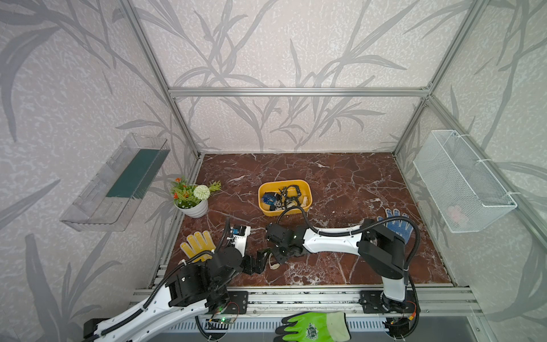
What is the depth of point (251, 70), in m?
0.91
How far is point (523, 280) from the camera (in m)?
0.60
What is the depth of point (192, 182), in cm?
113.2
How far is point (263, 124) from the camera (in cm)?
112.6
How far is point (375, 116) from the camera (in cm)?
109.7
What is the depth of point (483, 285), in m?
0.73
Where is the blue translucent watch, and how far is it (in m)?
(270, 198), 0.974 m
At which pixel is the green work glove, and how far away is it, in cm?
(296, 327), 69.2 cm
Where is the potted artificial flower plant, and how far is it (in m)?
(192, 201), 0.901 m
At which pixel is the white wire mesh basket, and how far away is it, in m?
(460, 196), 0.799 m
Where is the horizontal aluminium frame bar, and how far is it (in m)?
(173, 92), 0.947 m
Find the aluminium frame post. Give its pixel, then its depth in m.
(136, 24), 0.747 m
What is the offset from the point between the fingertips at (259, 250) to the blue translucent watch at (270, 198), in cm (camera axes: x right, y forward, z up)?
1.6, 24.5, 15.1
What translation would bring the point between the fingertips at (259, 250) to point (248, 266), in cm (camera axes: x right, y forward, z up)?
-1.8, -10.4, -0.6
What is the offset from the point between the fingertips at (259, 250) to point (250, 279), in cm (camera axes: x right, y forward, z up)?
-4.6, 7.6, -13.9
